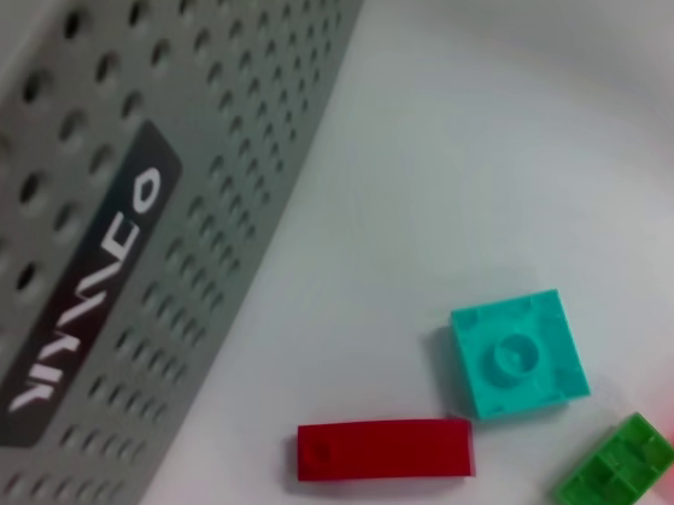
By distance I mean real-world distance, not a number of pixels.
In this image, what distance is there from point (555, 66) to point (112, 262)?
0.176 meters

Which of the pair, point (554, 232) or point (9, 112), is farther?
point (554, 232)

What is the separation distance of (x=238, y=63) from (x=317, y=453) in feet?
0.355

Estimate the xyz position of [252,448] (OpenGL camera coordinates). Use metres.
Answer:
(-0.024, -0.057, -0.212)

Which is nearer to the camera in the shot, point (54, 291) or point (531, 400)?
point (54, 291)

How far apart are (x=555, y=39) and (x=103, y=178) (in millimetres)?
186

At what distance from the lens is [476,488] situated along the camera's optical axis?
0.207 metres

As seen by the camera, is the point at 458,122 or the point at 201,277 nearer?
the point at 201,277

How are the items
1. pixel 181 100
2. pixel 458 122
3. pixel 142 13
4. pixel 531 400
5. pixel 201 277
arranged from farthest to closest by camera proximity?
pixel 458 122 > pixel 531 400 > pixel 201 277 > pixel 181 100 > pixel 142 13

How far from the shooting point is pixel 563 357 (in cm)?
20.8

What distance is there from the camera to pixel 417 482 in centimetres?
20.8

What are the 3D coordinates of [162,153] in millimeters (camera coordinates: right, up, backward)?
(-31, 18, -131)

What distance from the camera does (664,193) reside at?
232 mm

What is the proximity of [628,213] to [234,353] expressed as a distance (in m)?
0.129

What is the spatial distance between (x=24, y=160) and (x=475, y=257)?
157 millimetres

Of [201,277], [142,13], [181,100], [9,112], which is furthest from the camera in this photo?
[201,277]

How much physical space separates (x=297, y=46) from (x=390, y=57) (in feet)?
0.251

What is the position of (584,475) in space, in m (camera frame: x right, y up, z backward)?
(0.066, -0.059, -0.198)

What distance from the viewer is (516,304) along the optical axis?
0.701ft

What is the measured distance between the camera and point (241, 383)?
21.9 cm

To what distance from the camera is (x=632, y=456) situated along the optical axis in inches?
7.83

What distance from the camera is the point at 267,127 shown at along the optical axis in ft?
0.604

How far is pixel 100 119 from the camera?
10.9 cm
